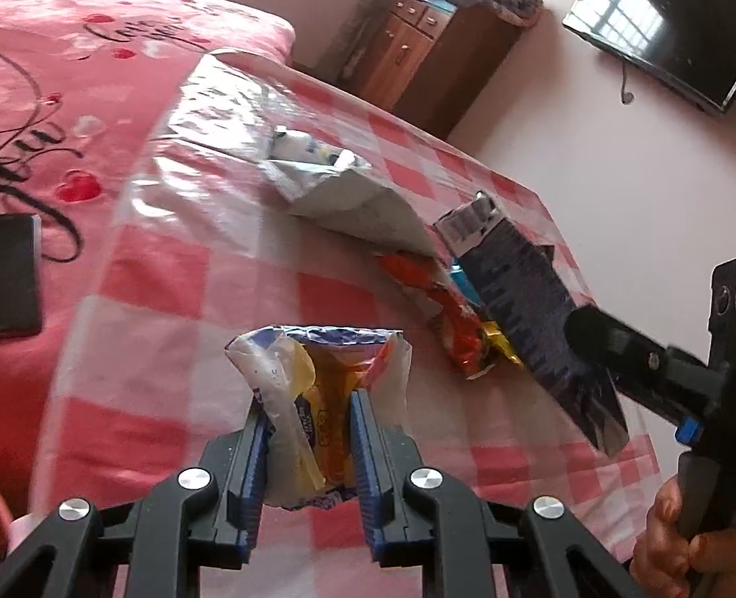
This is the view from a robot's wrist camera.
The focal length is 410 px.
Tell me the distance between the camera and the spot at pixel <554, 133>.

1163 millimetres

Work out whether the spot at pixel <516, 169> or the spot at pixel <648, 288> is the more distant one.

the spot at pixel <516, 169>

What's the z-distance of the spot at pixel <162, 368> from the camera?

166 millimetres

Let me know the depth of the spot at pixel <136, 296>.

179 millimetres

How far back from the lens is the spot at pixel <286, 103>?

412 millimetres

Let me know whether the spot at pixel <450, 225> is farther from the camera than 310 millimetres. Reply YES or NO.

NO

